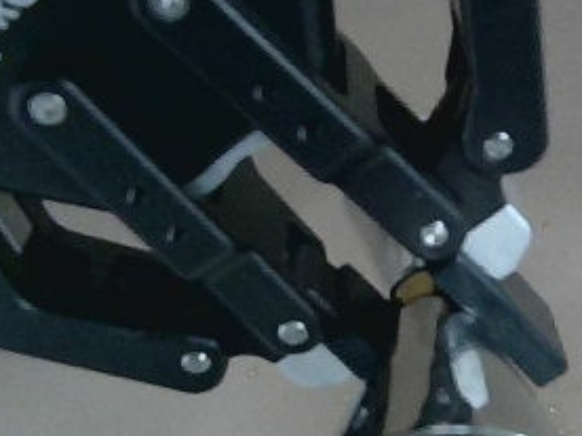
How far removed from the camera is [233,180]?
0.544 ft

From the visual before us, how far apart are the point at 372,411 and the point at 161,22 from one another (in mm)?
64

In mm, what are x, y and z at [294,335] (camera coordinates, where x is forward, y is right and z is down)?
(165, 1, 20)

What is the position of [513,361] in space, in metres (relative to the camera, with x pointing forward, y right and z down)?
(0.172, 0.040, 0.026)

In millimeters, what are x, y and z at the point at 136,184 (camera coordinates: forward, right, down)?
(146, -22, -5)

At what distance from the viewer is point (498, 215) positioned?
15.7 cm

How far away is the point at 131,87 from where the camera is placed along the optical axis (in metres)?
0.140

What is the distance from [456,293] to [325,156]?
0.123ft

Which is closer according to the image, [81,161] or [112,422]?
[81,161]

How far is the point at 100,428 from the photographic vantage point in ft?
1.151

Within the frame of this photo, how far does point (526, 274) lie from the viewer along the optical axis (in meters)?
0.314

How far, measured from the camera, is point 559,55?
0.303 metres

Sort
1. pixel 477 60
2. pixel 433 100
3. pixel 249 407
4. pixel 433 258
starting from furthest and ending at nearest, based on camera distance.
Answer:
pixel 249 407 > pixel 433 100 > pixel 433 258 > pixel 477 60

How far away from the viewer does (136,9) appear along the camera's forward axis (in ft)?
0.437

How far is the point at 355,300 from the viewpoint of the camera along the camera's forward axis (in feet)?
0.581

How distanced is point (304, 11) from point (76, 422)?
252 mm

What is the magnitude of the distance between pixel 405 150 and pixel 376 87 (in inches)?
0.52

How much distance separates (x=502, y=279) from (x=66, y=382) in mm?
222

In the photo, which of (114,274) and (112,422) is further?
(112,422)

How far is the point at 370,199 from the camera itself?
0.151m

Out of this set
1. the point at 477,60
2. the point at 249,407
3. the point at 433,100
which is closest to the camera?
the point at 477,60

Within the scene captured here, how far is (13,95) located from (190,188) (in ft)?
0.091
